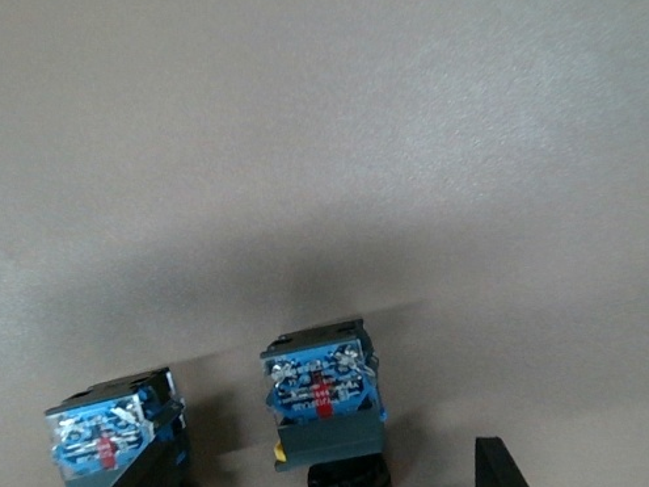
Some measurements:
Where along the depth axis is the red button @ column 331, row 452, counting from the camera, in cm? 16.8 cm
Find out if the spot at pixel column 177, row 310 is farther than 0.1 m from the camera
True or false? true
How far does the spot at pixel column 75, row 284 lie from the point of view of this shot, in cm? 20.2 cm
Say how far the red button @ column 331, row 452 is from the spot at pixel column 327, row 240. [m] 0.074 m
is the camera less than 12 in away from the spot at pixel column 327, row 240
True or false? true
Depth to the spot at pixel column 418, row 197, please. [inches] 7.2 in
